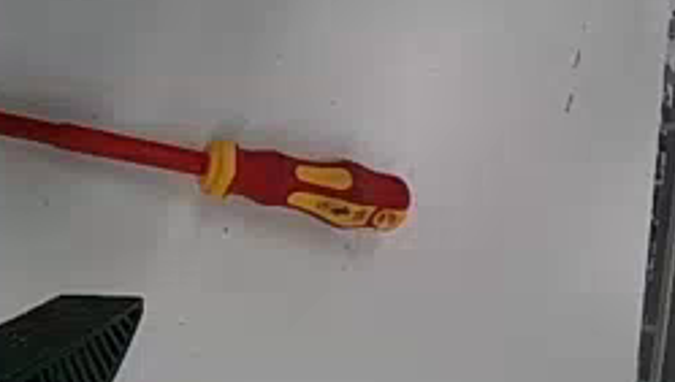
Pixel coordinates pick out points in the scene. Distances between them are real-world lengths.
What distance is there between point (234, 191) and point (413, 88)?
0.136 meters

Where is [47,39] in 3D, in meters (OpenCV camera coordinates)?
(-0.106, -0.056, 0.212)

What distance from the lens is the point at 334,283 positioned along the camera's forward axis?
294 mm

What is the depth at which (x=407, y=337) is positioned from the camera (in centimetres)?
32.4

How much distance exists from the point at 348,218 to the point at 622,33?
0.346 metres

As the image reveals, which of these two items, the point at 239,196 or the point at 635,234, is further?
the point at 635,234

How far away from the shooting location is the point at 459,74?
351 mm

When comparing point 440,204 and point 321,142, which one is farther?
point 440,204

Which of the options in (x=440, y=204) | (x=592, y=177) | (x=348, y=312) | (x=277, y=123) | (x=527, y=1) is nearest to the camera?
(x=277, y=123)

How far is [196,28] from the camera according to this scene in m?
0.248

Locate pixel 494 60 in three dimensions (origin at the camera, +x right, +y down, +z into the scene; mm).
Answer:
(102, -84, 372)

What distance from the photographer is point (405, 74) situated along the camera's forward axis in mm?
324

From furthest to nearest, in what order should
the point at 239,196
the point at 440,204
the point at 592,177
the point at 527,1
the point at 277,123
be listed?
the point at 592,177 > the point at 527,1 > the point at 440,204 > the point at 277,123 > the point at 239,196

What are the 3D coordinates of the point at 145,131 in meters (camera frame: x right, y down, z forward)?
(-0.077, -0.024, 0.235)

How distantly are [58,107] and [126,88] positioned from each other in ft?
0.086

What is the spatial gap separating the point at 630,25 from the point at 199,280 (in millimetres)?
424

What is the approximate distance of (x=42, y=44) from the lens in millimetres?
211

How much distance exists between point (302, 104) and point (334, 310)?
0.102 meters

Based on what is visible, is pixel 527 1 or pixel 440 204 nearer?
pixel 440 204

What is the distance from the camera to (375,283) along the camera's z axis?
31.0 cm

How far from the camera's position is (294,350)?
279mm

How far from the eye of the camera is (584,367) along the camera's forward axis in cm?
42.7

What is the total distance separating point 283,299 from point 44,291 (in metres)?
0.101
